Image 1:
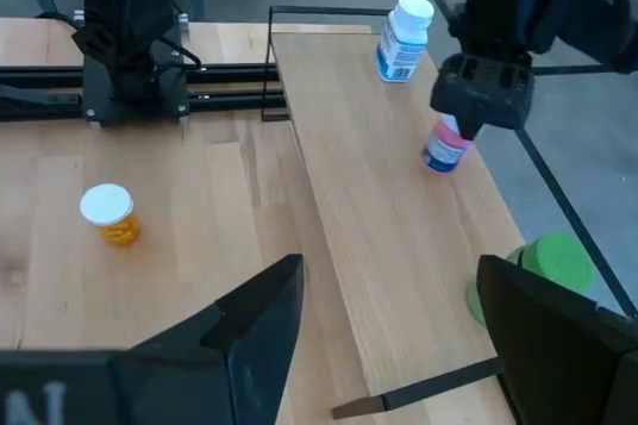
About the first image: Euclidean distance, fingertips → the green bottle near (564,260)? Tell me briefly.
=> It measures 19.8 centimeters.
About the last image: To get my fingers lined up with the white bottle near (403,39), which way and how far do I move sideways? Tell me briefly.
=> About 4.4 centimeters right.
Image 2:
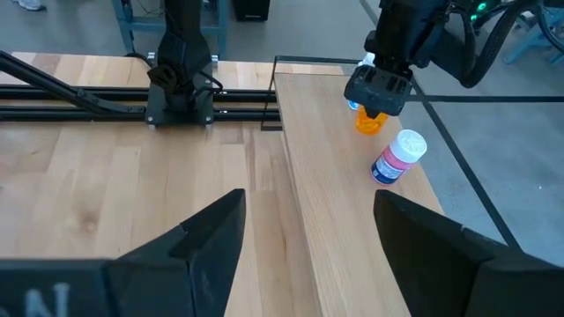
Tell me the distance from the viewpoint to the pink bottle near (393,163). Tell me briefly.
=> It's 35.5 centimeters away.
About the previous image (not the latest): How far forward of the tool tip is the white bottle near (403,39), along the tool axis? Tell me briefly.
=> About 34.6 centimeters.
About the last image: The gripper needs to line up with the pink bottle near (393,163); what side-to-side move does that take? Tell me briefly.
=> Looks like 13.0 centimeters right.
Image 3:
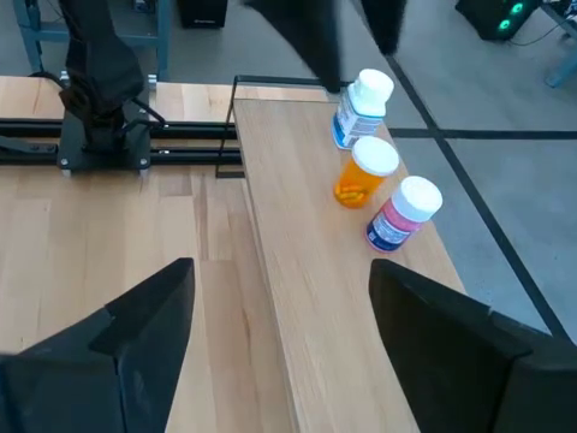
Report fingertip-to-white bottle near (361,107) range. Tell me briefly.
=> Approximately 36.2 centimeters.
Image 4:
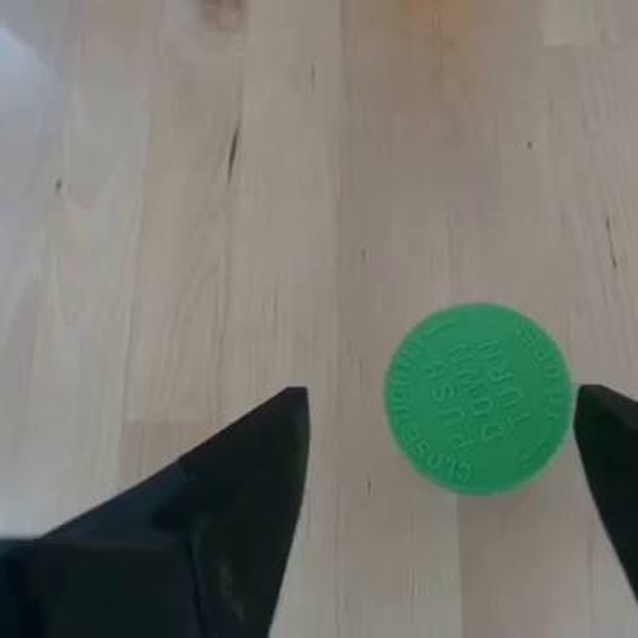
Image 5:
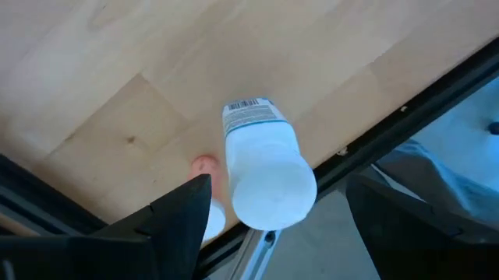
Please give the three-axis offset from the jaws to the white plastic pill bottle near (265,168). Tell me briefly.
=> Travel 0.4 centimeters left, 0.7 centimeters up and 0.4 centimeters forward.
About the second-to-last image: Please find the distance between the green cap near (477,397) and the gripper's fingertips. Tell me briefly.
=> 2.1 centimeters away.
